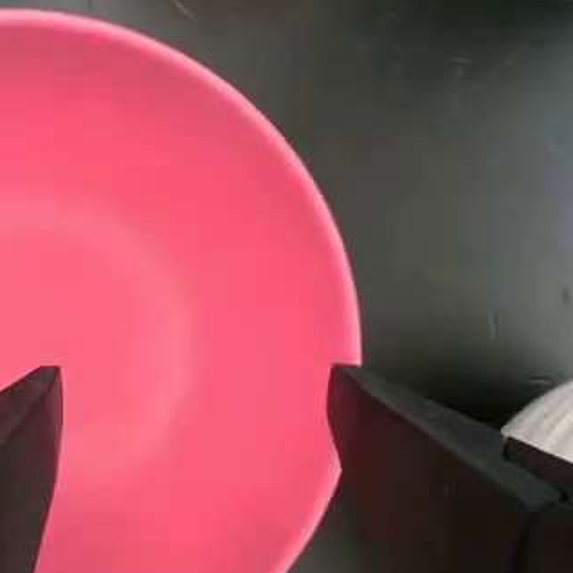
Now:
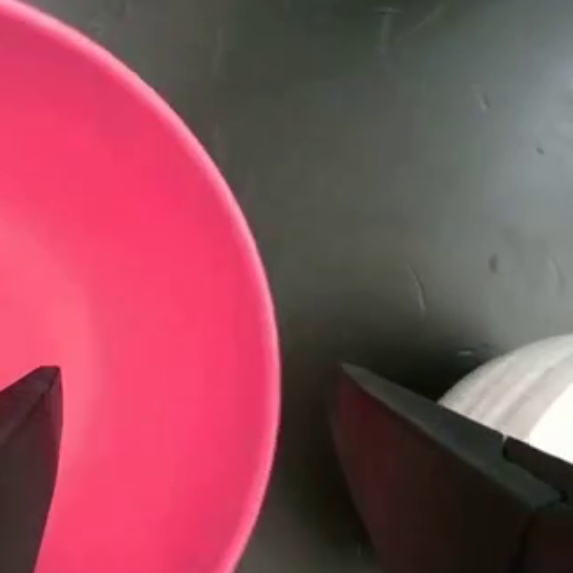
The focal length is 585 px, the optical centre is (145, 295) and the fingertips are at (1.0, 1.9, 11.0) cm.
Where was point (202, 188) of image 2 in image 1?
[294, 194]
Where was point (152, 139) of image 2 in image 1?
[249, 149]
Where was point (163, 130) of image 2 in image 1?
[258, 140]
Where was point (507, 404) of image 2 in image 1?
[564, 428]
